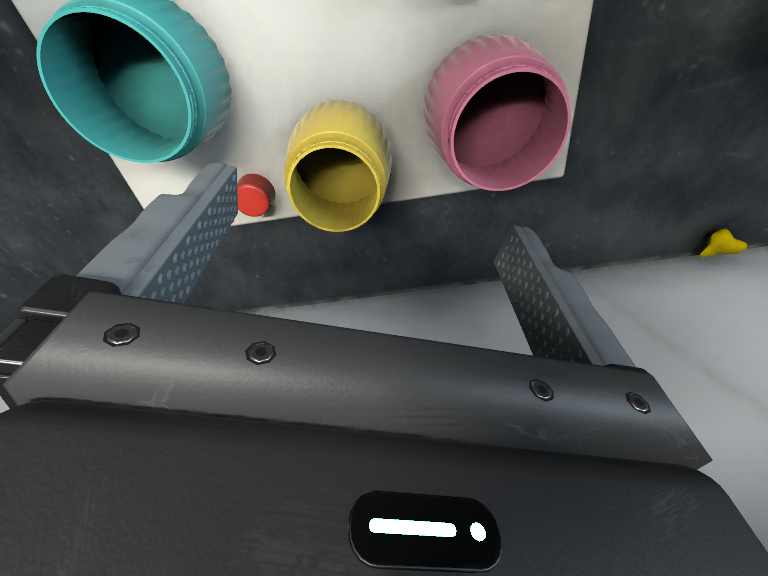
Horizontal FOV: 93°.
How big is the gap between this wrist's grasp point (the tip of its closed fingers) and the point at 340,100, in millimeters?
133

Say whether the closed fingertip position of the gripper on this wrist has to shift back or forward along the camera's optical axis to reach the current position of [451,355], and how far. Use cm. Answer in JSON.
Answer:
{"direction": "back", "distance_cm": 8.1}

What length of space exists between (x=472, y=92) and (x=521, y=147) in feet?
0.272

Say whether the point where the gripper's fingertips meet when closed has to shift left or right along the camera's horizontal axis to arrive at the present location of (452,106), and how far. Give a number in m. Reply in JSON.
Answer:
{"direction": "right", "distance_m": 0.039}

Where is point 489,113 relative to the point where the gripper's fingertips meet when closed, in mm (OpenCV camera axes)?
(70, -84, 84)

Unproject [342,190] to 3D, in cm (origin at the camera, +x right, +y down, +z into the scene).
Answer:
(-3.0, -7.1, 26.5)

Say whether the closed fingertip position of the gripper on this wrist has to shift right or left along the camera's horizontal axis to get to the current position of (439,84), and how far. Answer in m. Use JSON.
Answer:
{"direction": "right", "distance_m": 0.035}

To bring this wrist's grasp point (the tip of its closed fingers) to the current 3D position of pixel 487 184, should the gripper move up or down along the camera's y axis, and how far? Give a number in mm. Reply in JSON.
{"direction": "up", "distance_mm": 33}

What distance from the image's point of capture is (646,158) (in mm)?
278

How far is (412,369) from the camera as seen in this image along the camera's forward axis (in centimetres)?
6.4

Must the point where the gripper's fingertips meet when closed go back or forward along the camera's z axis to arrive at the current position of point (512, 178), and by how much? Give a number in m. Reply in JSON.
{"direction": "forward", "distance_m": 0.071}

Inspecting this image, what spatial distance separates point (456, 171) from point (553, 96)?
2.58 inches

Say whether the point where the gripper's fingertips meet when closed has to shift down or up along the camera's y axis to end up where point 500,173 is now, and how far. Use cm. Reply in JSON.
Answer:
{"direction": "up", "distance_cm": 4.5}

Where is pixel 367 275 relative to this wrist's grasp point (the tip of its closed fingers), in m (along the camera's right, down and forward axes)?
(-0.013, 0.017, 0.195)

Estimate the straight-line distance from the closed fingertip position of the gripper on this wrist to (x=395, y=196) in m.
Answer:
0.142

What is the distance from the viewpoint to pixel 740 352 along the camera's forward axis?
256 millimetres

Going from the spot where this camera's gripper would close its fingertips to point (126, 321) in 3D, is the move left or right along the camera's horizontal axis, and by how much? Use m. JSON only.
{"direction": "left", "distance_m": 0.038}

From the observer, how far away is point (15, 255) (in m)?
0.323

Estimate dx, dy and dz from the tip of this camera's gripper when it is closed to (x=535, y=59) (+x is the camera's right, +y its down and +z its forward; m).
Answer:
(0.079, -0.086, 0.033)

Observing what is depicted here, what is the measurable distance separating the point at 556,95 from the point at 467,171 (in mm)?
60
